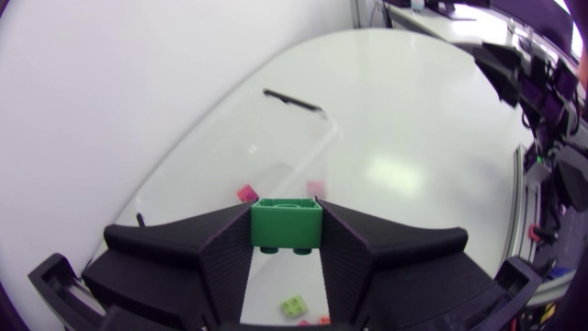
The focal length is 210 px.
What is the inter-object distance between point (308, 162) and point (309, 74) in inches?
19.62

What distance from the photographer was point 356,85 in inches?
21.67

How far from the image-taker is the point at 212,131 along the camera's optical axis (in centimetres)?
32.2

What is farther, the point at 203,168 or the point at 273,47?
the point at 273,47

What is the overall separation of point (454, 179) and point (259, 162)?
0.42 metres

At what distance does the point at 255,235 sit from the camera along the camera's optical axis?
92 millimetres

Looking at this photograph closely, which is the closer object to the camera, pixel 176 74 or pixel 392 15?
pixel 176 74

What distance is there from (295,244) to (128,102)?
588mm

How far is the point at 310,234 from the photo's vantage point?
3.58 inches

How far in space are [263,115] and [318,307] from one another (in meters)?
0.34

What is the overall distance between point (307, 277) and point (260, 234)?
0.876 ft

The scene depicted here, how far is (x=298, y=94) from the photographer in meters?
0.59

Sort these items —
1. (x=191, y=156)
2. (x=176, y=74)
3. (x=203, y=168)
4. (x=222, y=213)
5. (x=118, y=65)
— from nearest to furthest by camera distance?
(x=222, y=213) → (x=191, y=156) → (x=203, y=168) → (x=118, y=65) → (x=176, y=74)

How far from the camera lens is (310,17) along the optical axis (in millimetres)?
867

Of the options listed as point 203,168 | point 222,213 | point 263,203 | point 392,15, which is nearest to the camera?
point 222,213

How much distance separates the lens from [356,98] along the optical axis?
515mm

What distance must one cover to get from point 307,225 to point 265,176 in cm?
35.2

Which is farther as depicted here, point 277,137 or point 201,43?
point 201,43

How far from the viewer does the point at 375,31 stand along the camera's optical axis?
2.443ft

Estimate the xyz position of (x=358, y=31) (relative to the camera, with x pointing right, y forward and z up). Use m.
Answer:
(0.322, 0.769, 0.519)

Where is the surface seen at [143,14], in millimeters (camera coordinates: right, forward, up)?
(-378, 370, 362)

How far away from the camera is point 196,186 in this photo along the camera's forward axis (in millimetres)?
334

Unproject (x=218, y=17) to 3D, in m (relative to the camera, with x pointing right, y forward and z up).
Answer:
(-0.216, 0.549, 0.425)
